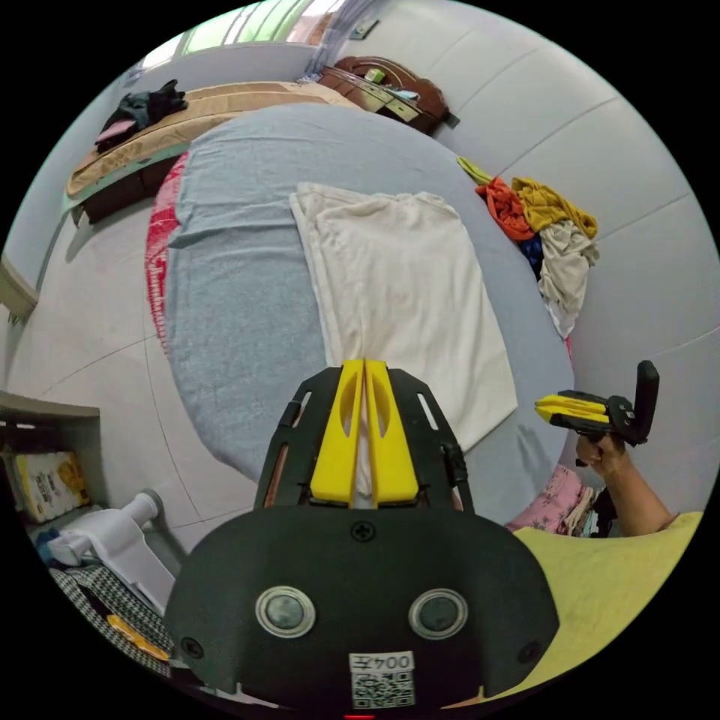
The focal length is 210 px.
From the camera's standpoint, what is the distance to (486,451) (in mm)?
335

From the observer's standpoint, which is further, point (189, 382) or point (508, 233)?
point (508, 233)

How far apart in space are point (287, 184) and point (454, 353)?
41.0 centimetres

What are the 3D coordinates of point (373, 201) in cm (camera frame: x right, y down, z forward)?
(1.9, -28.7, 30.0)

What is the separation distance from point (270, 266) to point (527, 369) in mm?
594

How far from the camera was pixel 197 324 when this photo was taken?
189 millimetres

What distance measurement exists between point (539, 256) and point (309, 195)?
972 mm

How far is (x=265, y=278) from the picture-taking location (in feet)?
0.763

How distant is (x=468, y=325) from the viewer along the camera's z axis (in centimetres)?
34.1

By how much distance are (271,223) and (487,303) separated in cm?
42.4

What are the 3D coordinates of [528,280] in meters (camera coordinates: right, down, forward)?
(0.643, -0.336, 0.632)

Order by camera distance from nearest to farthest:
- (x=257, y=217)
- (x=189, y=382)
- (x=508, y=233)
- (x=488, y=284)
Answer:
(x=189, y=382), (x=257, y=217), (x=488, y=284), (x=508, y=233)

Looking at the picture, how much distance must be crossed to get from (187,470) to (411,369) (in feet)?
4.262

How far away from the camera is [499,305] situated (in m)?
0.435

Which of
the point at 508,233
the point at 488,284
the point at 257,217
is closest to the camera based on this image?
the point at 257,217

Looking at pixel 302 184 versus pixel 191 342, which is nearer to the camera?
pixel 191 342

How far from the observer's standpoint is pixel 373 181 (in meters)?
0.368

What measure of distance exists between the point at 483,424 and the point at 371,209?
1.335 ft

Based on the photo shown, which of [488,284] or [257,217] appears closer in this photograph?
[257,217]

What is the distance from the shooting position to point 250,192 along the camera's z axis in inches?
9.52

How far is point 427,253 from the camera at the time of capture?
339 millimetres

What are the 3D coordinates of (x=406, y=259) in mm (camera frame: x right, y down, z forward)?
(71, -176, 316)

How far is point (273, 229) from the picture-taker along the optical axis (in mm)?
247
